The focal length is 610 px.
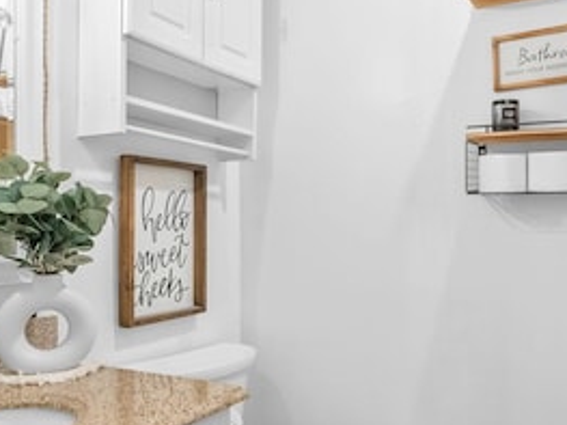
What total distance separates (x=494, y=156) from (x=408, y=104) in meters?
0.36

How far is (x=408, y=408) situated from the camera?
1827mm

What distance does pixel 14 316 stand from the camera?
4.38 ft

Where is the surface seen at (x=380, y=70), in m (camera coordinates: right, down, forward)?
(0.32, -0.45, 1.92)

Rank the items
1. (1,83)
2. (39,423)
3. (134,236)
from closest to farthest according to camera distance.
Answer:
(39,423) → (1,83) → (134,236)

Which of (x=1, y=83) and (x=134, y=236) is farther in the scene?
(x=134, y=236)

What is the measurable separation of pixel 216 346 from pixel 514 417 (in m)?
0.96

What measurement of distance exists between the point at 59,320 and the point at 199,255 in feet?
1.73

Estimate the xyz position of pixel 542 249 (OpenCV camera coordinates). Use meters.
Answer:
(0.73, 0.10, 1.63)

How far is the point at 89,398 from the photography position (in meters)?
1.20

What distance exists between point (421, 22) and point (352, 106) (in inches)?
13.1

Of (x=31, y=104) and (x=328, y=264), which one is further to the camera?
(x=328, y=264)

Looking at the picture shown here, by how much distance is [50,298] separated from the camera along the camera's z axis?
137 centimetres

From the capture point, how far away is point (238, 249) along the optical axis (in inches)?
85.8

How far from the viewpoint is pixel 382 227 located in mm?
1901

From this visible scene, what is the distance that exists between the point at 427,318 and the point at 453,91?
689mm

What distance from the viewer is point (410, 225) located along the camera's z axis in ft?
6.07

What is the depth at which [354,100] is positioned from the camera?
6.46 ft

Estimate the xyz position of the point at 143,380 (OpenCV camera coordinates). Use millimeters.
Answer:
(-293, 364, 1323)

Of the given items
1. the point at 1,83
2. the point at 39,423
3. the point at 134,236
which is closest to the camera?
the point at 39,423

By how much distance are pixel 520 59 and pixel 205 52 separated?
89 centimetres

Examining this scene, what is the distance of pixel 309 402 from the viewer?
2.02 metres

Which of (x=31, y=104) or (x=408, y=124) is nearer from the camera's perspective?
(x=31, y=104)
